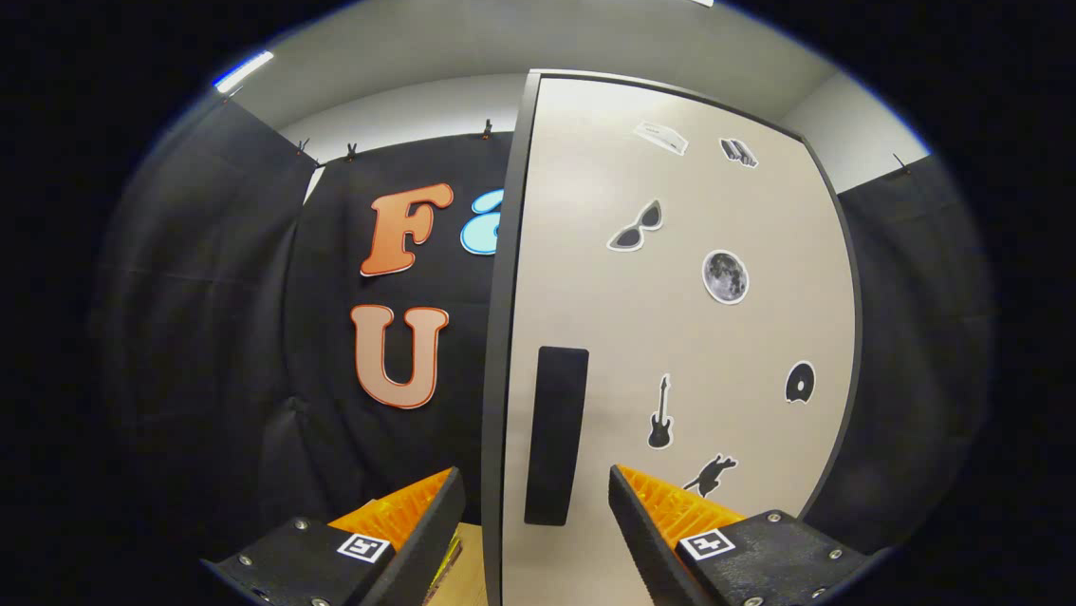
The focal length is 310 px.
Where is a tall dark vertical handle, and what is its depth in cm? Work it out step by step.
Pixel: (563, 360)
Opposite edges: (532, 434), (579, 438)
Span in the image = sqrt((579 - 532)**2 + (438 - 434)**2) = 47 px
Actual span ~ 3.2 cm
Depth = focal length * actual span / span in the image = 310 * 3.2 / 47 = 21.1 cm
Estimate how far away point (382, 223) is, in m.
0.79
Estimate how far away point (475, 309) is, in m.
0.73
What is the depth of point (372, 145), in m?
0.84
